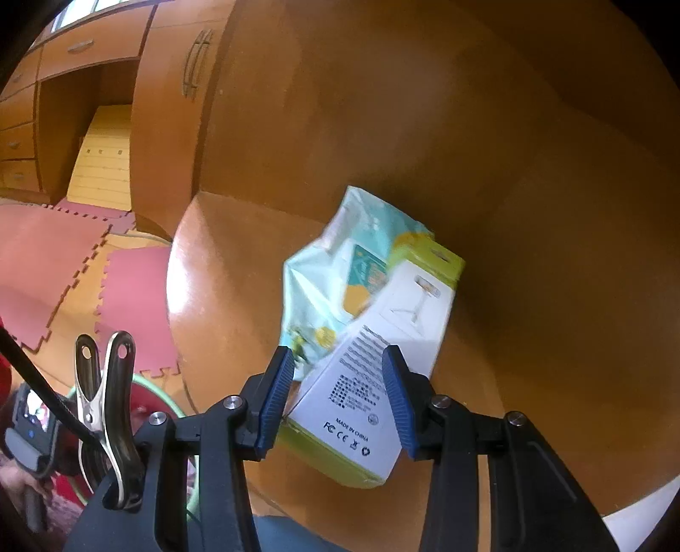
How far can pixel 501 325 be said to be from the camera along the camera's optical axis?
273 mm

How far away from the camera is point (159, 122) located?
0.426 metres

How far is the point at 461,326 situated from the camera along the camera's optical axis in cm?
30.1

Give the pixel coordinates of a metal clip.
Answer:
(106, 382)

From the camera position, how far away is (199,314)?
184 millimetres

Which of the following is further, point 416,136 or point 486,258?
point 486,258

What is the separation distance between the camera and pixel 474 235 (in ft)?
1.128

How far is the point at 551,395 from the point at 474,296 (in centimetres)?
17.7

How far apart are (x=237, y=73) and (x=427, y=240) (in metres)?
0.276

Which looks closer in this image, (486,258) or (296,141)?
(296,141)

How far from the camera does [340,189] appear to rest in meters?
0.296

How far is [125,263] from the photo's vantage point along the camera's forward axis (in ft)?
2.079

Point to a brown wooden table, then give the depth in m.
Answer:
[531, 255], 0.246 m

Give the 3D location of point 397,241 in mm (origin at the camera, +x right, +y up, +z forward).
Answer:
(61, 48, 279)

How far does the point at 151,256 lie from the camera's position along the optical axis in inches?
27.49

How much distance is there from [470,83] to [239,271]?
1.027 ft

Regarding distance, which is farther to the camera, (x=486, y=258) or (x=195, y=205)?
(x=486, y=258)

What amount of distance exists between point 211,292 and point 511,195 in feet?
1.216

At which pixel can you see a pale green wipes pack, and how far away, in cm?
(327,272), 23.0 cm

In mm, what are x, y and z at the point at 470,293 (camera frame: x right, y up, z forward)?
(180, -12, 336)
